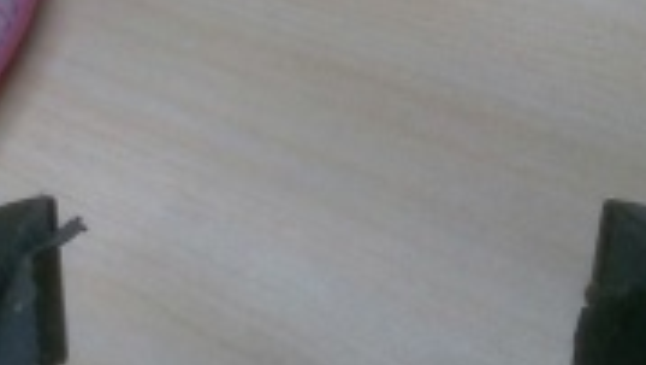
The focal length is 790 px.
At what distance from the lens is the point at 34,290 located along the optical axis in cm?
8.4

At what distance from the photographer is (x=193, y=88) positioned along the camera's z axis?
166 mm

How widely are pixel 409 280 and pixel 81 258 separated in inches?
2.44

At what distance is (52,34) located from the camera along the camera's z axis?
17.6 cm

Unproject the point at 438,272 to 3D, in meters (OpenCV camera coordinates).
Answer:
(0.020, 0.016, 0.142)

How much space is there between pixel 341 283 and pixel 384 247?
1.1 cm

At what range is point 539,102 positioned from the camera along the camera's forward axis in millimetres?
160

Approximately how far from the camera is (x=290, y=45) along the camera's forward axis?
170mm

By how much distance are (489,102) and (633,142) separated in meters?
0.028

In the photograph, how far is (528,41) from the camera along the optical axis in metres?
0.167

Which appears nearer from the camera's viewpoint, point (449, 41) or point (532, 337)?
point (532, 337)

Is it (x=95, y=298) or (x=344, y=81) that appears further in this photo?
(x=344, y=81)

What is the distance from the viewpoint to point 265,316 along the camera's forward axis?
0.140 m

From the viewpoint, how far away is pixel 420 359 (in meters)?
0.134

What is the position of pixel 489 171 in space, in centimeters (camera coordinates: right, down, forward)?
(3.1, -0.2, 15.2)

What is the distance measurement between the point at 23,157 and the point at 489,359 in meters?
0.100

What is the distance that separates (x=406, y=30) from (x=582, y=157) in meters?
0.045

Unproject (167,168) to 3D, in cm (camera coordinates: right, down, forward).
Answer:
(-3.2, -0.3, 15.6)

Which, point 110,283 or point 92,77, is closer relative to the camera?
point 110,283

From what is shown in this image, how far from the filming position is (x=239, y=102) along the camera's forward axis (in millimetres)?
163

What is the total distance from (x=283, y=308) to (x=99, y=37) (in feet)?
0.258
